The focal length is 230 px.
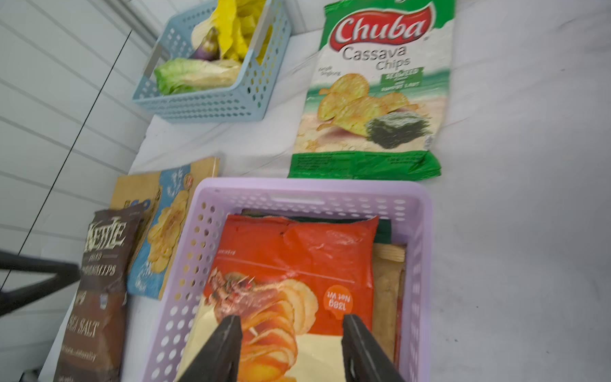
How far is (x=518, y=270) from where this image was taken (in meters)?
0.212

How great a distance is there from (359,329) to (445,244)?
0.196m

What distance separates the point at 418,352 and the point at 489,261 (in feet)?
0.395

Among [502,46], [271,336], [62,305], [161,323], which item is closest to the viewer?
[271,336]

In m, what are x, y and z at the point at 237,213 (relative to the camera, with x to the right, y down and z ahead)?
(-0.101, 0.031, 0.328)

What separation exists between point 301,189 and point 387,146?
0.125 m

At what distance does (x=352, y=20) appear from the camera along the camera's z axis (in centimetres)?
35.6

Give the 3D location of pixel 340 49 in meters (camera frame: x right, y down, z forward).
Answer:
(0.050, -0.198, 0.353)

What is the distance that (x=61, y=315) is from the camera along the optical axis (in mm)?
450

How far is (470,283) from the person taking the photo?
22.0cm

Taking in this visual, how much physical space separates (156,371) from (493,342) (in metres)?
0.323

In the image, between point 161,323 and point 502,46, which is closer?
point 161,323

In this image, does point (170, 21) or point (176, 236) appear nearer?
point (176, 236)

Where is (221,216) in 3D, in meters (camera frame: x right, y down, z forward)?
(-0.117, 0.034, 0.309)

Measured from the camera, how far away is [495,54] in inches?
11.01

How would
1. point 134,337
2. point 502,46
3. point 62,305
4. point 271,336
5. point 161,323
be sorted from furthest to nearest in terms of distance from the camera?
1. point 62,305
2. point 134,337
3. point 502,46
4. point 161,323
5. point 271,336

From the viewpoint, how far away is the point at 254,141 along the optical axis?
1.269 ft

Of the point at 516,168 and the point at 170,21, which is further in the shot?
the point at 170,21

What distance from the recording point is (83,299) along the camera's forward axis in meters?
0.369

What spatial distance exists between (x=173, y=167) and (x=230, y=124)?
0.144m

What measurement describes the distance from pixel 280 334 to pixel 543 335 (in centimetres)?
21.4

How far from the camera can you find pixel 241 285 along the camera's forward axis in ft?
0.783

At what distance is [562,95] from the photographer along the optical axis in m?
0.242
